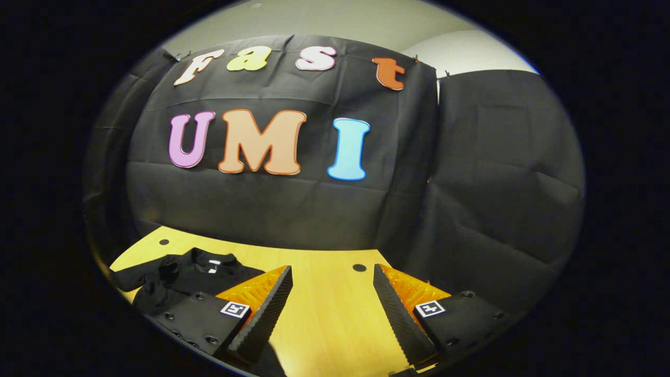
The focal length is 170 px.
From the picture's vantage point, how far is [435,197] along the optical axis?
0.82 meters

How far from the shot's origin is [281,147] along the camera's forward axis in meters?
0.65

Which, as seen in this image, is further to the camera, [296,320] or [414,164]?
[414,164]

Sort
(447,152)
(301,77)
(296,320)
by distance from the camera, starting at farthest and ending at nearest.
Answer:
(447,152), (301,77), (296,320)

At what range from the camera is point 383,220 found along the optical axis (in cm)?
81.8

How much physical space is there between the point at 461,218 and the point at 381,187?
42.9cm

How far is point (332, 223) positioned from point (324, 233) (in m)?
0.06

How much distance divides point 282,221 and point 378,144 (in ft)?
1.89

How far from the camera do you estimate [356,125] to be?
28.12 inches

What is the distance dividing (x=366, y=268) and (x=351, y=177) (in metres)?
0.43

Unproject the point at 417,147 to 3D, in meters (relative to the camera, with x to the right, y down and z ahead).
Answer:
(0.426, -0.250, 0.812)

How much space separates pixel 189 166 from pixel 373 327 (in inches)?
37.15

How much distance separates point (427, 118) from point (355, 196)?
651 mm

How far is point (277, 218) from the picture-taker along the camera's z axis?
684mm

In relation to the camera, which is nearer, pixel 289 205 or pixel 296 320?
pixel 296 320

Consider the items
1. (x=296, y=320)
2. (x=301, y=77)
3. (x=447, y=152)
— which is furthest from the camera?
(x=447, y=152)

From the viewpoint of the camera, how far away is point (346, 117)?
2.310 ft

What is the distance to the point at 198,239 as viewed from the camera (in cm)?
53.5

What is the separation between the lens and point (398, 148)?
0.77 m

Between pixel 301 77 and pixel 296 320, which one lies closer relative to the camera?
pixel 296 320

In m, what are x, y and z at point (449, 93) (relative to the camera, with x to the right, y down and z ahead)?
(0.706, -0.698, 0.749)

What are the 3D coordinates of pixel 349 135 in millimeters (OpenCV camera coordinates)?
(63, -262, 712)

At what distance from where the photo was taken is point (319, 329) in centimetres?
26.5
